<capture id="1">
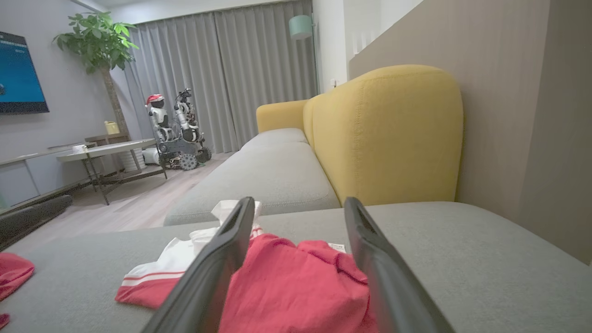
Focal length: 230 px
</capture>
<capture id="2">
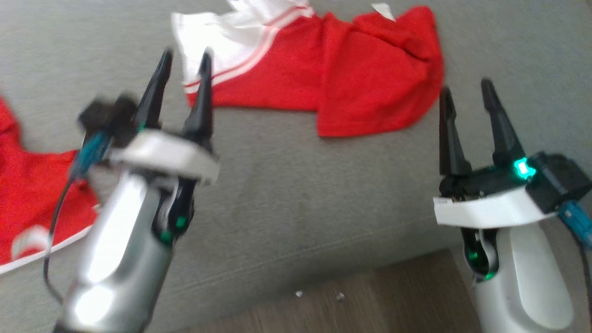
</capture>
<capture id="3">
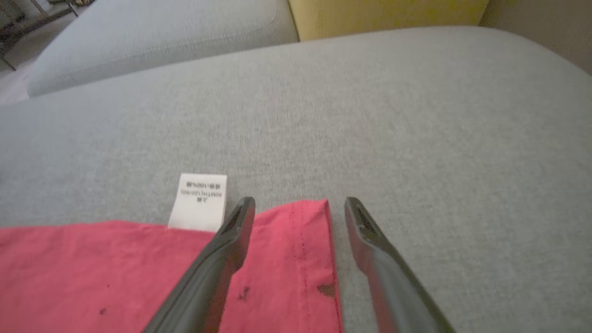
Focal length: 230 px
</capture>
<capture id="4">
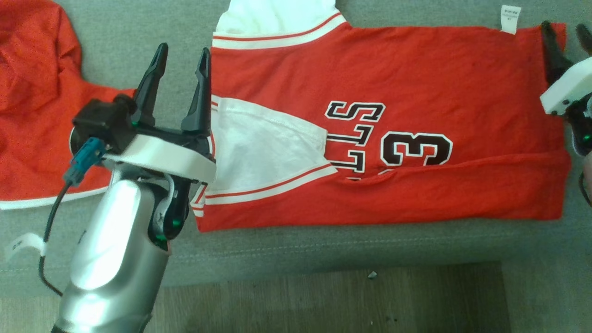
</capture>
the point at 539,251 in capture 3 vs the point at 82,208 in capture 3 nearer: point at 539,251 in capture 3
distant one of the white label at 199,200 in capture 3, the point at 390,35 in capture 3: point at 390,35 in capture 3
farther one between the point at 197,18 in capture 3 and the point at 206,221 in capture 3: point at 197,18 in capture 3
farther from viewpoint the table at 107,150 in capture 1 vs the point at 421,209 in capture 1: table at 107,150 in capture 1
